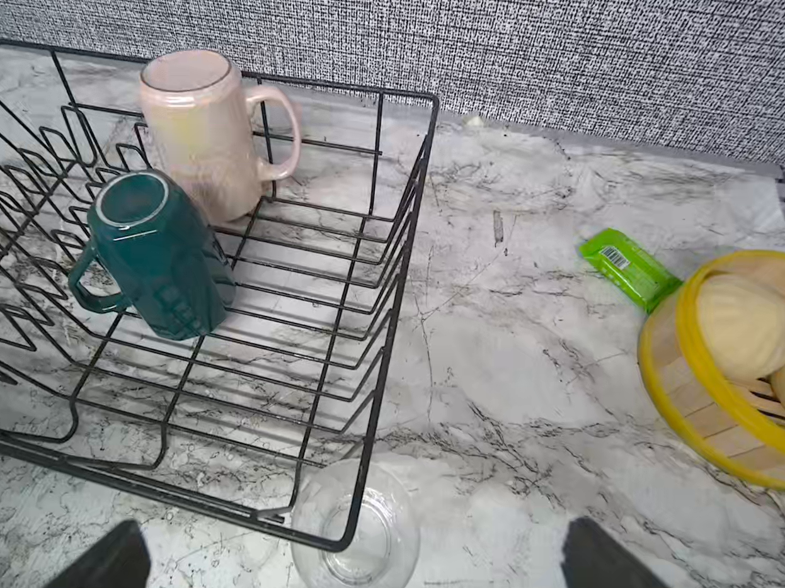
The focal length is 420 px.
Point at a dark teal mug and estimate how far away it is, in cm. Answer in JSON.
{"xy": [157, 258], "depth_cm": 28.9}
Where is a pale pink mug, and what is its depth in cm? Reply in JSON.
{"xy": [203, 138], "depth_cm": 34.8}
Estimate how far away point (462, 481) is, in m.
0.326
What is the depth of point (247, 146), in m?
0.384
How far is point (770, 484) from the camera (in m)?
0.312
